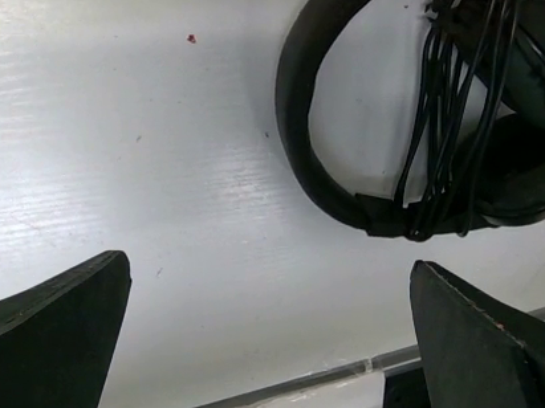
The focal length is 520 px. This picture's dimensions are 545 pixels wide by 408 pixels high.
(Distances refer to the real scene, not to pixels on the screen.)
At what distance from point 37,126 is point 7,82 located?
23 mm

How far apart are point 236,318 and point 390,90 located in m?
0.169

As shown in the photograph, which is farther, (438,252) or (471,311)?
(438,252)

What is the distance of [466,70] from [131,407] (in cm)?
28.9

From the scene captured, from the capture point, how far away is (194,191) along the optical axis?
288 millimetres

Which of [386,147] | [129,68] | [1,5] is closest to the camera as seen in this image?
[1,5]

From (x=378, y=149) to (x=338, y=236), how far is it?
61 mm

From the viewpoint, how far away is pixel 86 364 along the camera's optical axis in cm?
12.0

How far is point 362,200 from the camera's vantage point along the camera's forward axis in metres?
0.309

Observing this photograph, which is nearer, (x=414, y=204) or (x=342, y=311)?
(x=414, y=204)

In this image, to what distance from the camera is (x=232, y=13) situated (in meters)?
0.257

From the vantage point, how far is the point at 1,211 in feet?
0.853

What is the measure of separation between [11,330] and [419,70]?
270 millimetres

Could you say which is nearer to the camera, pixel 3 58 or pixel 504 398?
pixel 504 398

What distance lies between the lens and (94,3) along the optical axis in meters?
0.237

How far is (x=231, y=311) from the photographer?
32.8 centimetres

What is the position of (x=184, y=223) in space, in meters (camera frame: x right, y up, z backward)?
(-0.049, -0.011, -0.294)

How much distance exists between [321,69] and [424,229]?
4.39 inches

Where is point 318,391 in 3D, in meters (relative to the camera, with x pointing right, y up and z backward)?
(0.034, -0.135, -0.373)

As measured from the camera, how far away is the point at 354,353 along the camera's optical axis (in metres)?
0.378

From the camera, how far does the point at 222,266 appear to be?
1.026ft

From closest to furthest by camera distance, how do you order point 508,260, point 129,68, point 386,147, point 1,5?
1. point 1,5
2. point 129,68
3. point 386,147
4. point 508,260

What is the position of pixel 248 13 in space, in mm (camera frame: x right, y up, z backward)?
(-12, 95, -260)
